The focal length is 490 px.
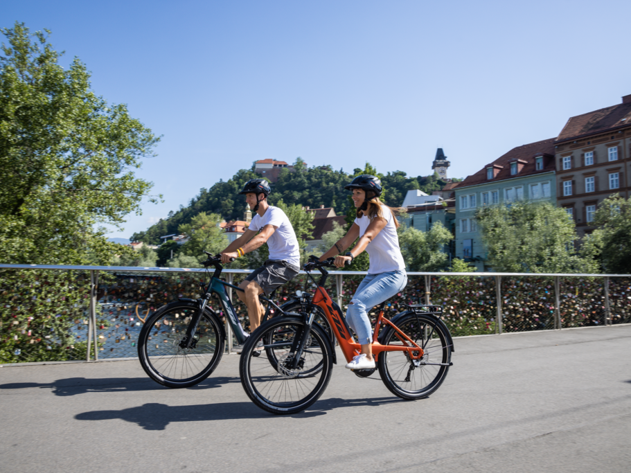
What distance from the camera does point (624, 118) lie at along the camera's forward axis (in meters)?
50.5

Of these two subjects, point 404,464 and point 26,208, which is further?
point 26,208

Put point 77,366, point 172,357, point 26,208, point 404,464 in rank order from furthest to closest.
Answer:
1. point 26,208
2. point 77,366
3. point 172,357
4. point 404,464

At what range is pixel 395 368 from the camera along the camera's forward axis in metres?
4.29

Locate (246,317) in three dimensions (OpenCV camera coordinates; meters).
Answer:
(-0.82, 0.97, 5.90)

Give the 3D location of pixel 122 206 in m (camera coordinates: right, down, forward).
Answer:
(-7.86, -1.24, 20.04)

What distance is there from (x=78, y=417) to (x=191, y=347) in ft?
3.87

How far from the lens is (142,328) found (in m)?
4.43

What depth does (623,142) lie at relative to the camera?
49.5 metres

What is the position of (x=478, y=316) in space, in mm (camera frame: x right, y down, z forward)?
(3019, 1485, 9195)

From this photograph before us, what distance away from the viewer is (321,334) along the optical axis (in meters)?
3.98

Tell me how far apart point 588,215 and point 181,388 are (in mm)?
56082

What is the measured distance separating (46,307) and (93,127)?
53.3 feet

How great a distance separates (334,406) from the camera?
4.14 metres

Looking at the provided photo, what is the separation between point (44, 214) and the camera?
57.5 ft

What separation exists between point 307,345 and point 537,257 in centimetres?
4177

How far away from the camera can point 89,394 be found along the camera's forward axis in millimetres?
4340

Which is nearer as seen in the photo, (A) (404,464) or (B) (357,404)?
(A) (404,464)

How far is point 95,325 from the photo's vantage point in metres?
5.95

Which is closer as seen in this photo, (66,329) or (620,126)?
(66,329)

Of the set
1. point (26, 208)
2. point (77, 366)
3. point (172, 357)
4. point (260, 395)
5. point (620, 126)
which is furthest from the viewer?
point (620, 126)

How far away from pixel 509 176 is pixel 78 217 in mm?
53808

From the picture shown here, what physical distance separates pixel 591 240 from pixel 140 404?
41051 millimetres
